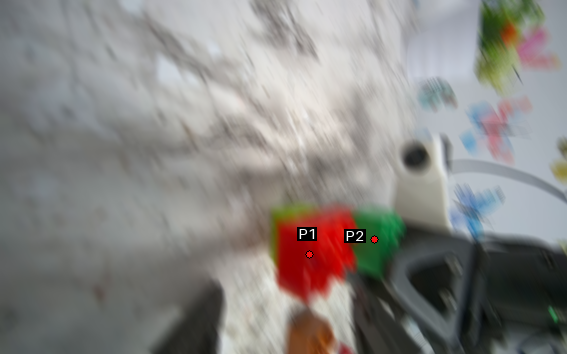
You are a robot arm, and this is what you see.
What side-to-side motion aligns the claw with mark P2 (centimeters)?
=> 5 cm to the right
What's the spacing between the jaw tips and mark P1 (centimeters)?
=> approx. 2 cm
